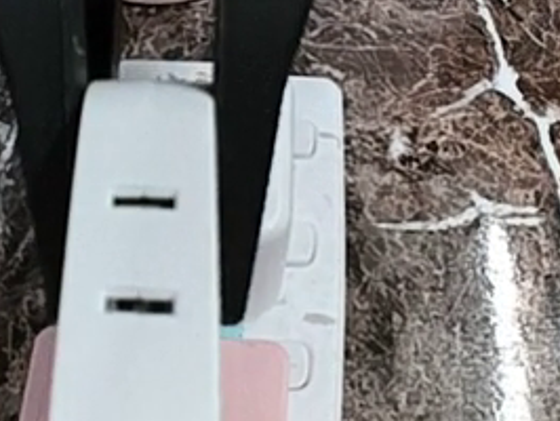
Query: Between the spot at pixel (158,161) and the spot at pixel (310,203), which is further from where the shot was taken?
Result: The spot at pixel (310,203).
Query: From the camera's point of view, is the spot at pixel (83,209) or the spot at pixel (428,405) farther away?
Result: The spot at pixel (428,405).
Query: quick q: the spot at pixel (464,1) farther from cam than the spot at pixel (500,211)? Reply YES or NO.
Result: YES.
Query: Give me the depth of the spot at pixel (468,93). In inches, please.
Result: Approximately 12.5 in.
